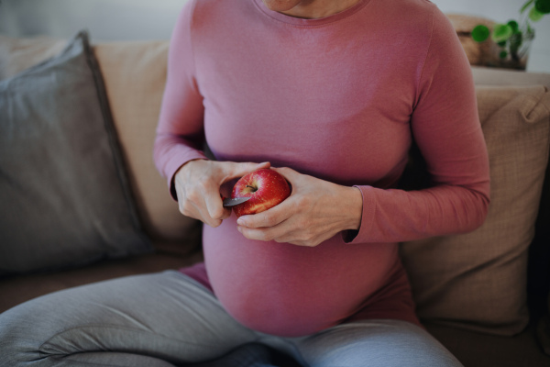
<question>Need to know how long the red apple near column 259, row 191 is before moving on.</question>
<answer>I make the red apple near column 259, row 191 about 0.076 metres.</answer>
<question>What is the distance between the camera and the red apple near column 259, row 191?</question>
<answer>Close to 0.587 metres.</answer>
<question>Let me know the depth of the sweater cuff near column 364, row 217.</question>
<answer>0.613 metres or so.</answer>
